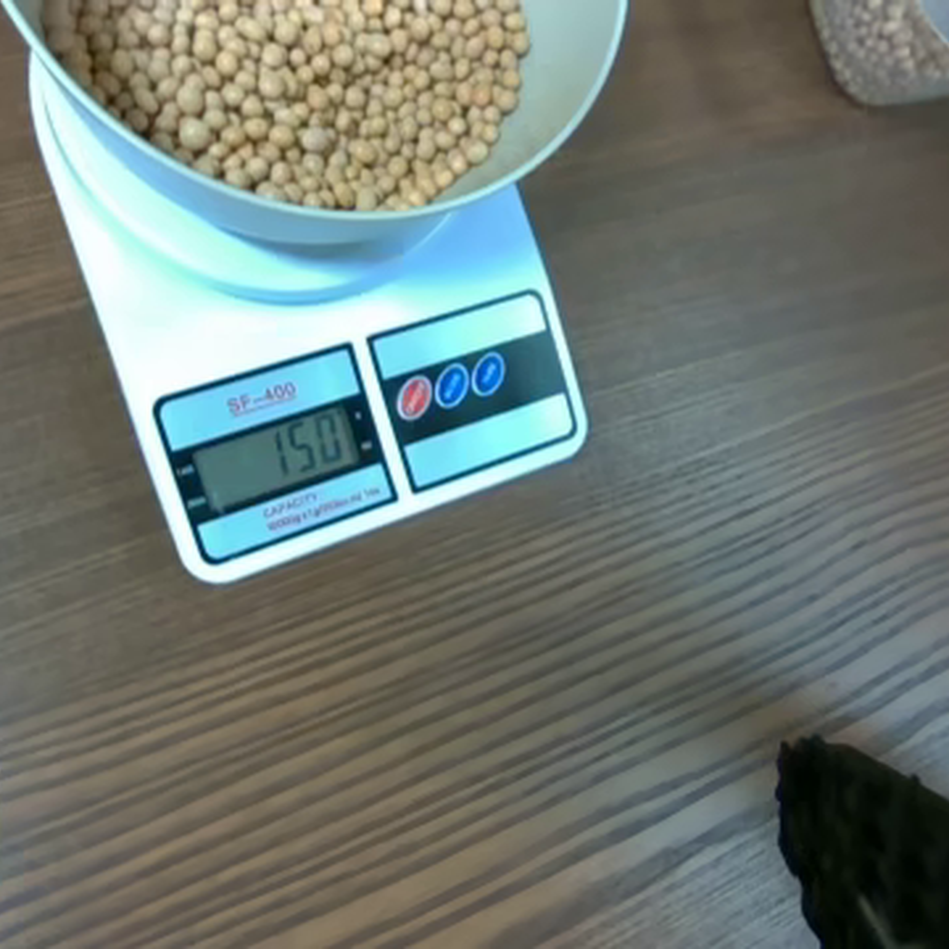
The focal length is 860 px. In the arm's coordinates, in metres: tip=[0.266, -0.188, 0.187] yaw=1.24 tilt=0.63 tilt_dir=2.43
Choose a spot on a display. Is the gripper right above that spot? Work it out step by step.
Display: pixel (283, 457)
Spot straight below the gripper: (246, 647)
Gap right in the image ~ 0.008 m
Gap up in the image ~ 0.062 m
Image right, in the arm's axes = (cos(yaw), sin(yaw)) = (cos(1.24), sin(1.24)) = (0.325, 0.946)
Image up, in the arm's axes = (-sin(yaw), cos(yaw)) = (-0.946, 0.325)
Move = gap right * image right + gap up * image up = 0.008 * (0.325, 0.946) + 0.062 * (-0.946, 0.325) = (-0.056, 0.028) m
Target = tip + move = (0.266, -0.188) + (-0.056, 0.028) = (0.210, -0.160) m
Distance to move = sqrt((-0.056)**2 + 0.028**2) = 0.063 m
Lined up (within 0.02 m)? 0.063 >= 0.02, so no
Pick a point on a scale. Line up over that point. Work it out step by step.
Scale: pixel (346, 373)
Spot straight below the gripper: (246, 647)
Gap right in the image ~ 0.028 m
Gap up in the image ~ 0.091 m
Image right, in the arm's axes = (cos(yaw), sin(yaw)) = (cos(1.24), sin(1.24)) = (0.325, 0.946)
Image up, in the arm's axes = (-sin(yaw), cos(yaw)) = (-0.946, 0.325)
Move = gap right * image right + gap up * image up = 0.028 * (0.325, 0.946) + 0.091 * (-0.946, 0.325) = (-0.077, 0.056) m
Target = tip + move = (0.266, -0.188) + (-0.077, 0.056) = (0.189, -0.132) m
Distance to move = sqrt((-0.077)**2 + 0.056**2) = 0.095 m
Lined up before moving (within 0.02 m)? 0.095 >= 0.02, so no
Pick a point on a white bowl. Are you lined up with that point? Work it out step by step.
White bowl: pixel (552, 75)
Spot straight below the gripper: (246, 647)
Gap right in the image ~ 0.078 m
Gap up in the image ~ 0.173 m
Image right, in the arm's axes = (cos(yaw), sin(yaw)) = (cos(1.24), sin(1.24)) = (0.325, 0.946)
Image up, in the arm's axes = (-sin(yaw), cos(yaw)) = (-0.946, 0.325)
Move = gap right * image right + gap up * image up = 0.078 * (0.325, 0.946) + 0.173 * (-0.946, 0.325) = (-0.138, 0.130) m
Target = tip + move = (0.266, -0.188) + (-0.138, 0.130) = (0.128, -0.058) m
Distance to move = sqrt((-0.138)**2 + 0.130**2) = 0.190 m
Lined up (within 0.02 m)? 0.190 >= 0.02, so no
